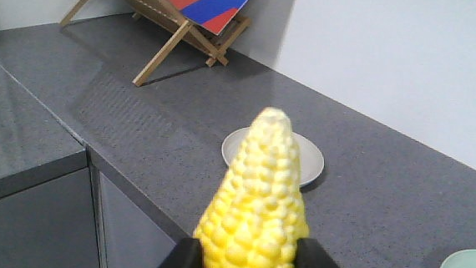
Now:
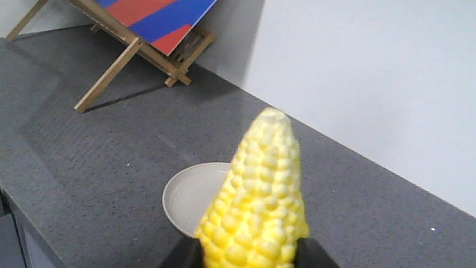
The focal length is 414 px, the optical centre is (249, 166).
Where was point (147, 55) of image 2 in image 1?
[193, 37]
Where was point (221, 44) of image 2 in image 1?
[255, 29]
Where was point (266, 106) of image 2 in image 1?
[297, 84]
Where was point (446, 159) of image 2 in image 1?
[462, 125]
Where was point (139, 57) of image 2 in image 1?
[182, 40]
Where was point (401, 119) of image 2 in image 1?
[422, 91]
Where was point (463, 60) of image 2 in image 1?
out of view
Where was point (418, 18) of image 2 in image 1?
[439, 1]
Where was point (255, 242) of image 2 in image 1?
moved
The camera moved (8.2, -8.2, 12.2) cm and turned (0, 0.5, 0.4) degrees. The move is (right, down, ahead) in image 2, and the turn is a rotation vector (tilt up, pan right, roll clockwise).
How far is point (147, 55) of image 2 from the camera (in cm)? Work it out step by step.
Match in image 1: (193, 37)
Lens distortion: small
Corrected for the turn = (193, 37) rotated by (0, -0.5, -0.4) degrees = (188, 37)
Disparity in x = 188 − 147 = 41 px
Pixels from centre = 188 − 249 = -61 px
Depth = (focal length × move right − pixels from centre × move ahead) ÷ disparity = (414 × 8.2 − (-61) × 12.2) ÷ 41 = (3394.8 − (-744.2)) ÷ 41 = 4139 ÷ 41 = 101.0 cm
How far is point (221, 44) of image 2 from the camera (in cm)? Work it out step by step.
Match in image 1: (255, 29)
Lens distortion: small
Corrected for the turn = (255, 29) rotated by (0, -0.5, -0.4) degrees = (250, 29)
Disparity in x = 250 − 221 = 29 px
Pixels from centre = 250 − 249 = 1 px
Depth = (focal length × move right − pixels from centre × move ahead) ÷ disparity = (414 × 8.2 − 1 × 12.2) ÷ 29 = (3394.8 − 12.2) ÷ 29 = 3382.6 ÷ 29 = 116.6 cm
